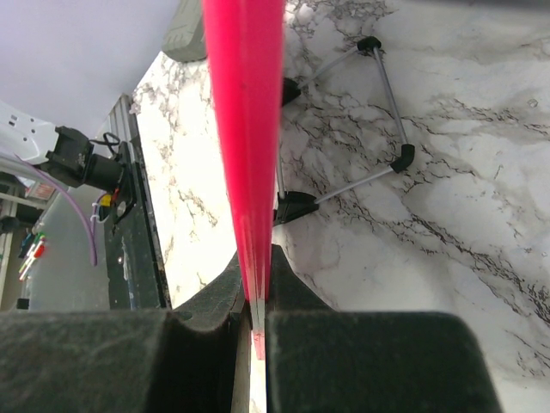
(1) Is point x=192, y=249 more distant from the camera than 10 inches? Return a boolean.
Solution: True
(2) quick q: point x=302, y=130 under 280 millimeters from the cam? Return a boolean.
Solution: False
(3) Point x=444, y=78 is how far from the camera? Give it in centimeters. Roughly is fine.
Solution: 28
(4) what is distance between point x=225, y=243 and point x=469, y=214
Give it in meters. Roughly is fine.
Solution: 0.26
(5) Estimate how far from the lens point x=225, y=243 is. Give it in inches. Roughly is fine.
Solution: 16
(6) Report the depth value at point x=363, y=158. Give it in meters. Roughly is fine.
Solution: 0.31
